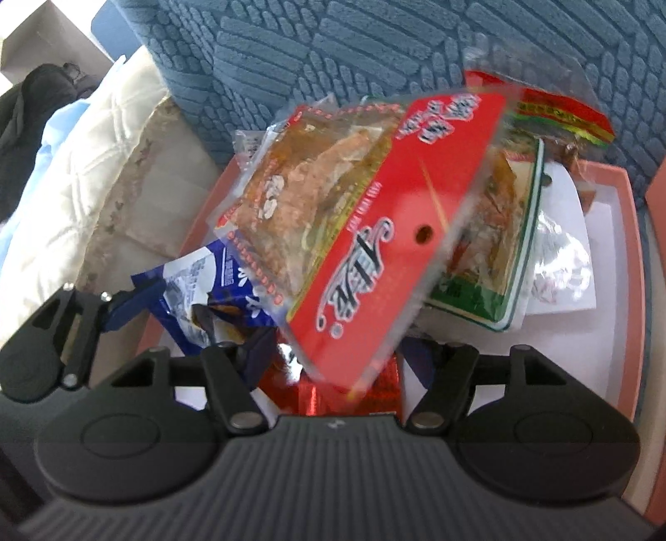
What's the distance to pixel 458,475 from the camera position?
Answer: About 1.6 inches
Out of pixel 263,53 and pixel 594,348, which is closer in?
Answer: Pixel 594,348
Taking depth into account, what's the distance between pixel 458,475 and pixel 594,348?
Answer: About 4.0 inches
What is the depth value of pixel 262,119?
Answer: About 8.6 inches
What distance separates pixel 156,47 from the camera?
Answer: About 6.0 inches
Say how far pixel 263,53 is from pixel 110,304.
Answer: About 7.4 inches
